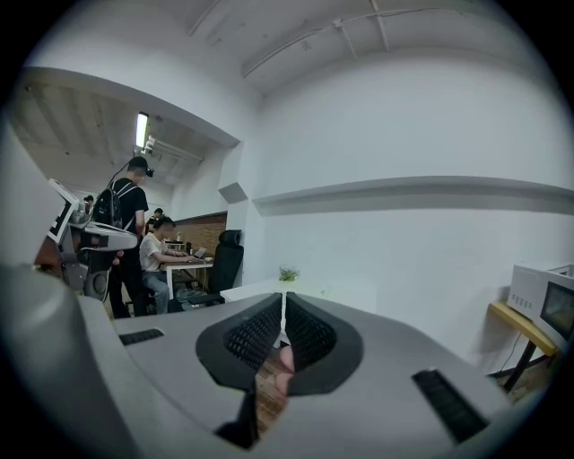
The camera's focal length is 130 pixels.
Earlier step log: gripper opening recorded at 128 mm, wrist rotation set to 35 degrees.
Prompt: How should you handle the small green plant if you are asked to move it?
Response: Grip it gently by its base and keep it upright so the leaves aren't crushed.

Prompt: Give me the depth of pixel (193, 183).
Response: 2.90 m.

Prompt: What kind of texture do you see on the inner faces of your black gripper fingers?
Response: A grid-like, perforated texture

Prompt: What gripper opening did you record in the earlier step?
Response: 128 mm

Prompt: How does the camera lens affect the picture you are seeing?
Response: The wide fisheye lens bends straight lines and leaves the corners dark.

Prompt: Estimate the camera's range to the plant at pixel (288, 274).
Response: 1.05 m.

